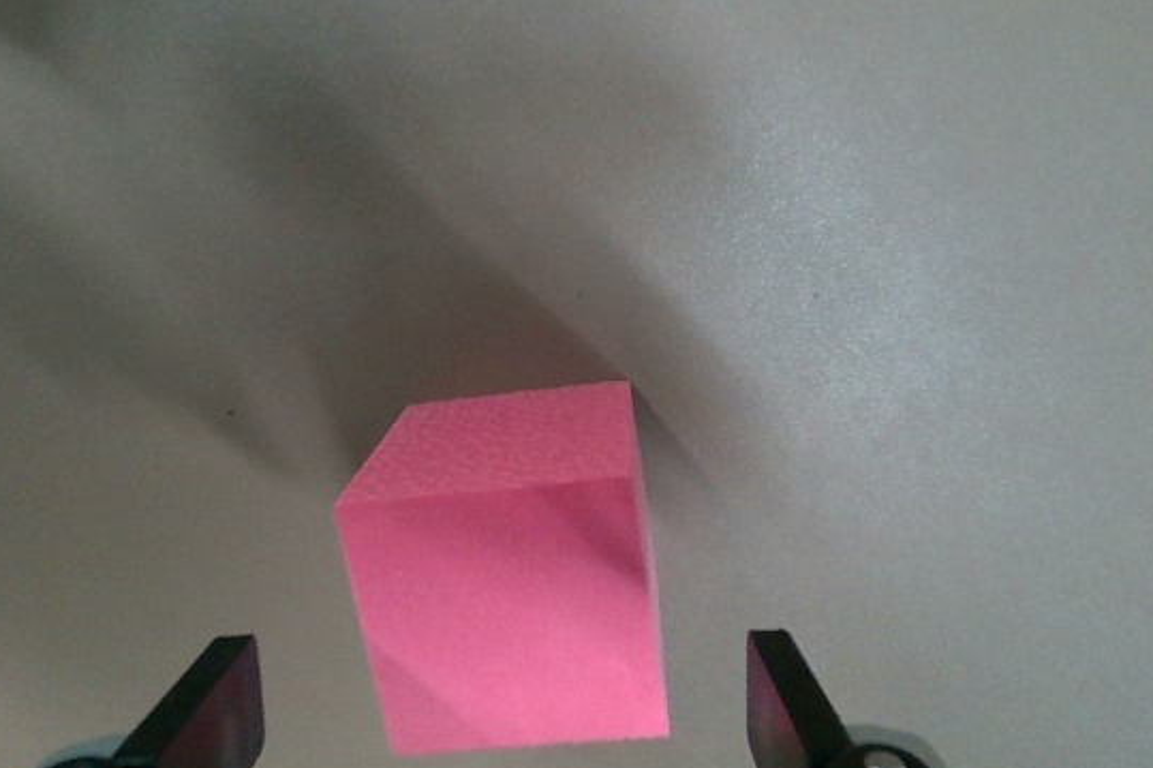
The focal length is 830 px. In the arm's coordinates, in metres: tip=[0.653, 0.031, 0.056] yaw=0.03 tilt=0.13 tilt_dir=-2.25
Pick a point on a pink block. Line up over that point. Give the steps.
Pink block: at (493, 525)
Going straight down, the gripper lands at: (507, 642)
Error right in the picture ≈ -0.001 m
Error up in the picture ≈ 0.028 m
Picture right, in the arm's axes = (cos(yaw), sin(yaw)) = (cos(0.03), sin(0.03)) = (1.000, 0.030)
Picture up, in the arm's axes = (-sin(yaw), cos(yaw)) = (-0.030, 1.000)
Move = error right · picture right + error up · picture up = -0.001 · (1.000, 0.030) + 0.028 · (-0.030, 1.000) = (-0.002, 0.028) m
Target = tip + move = (0.653, 0.031) + (-0.002, 0.028) = (0.651, 0.059) m
Length of the move = √((-0.002)² + 0.028²) = 0.028 m
Already lined up (within 0.02 m)? 0.028 ≥ 0.02, so no
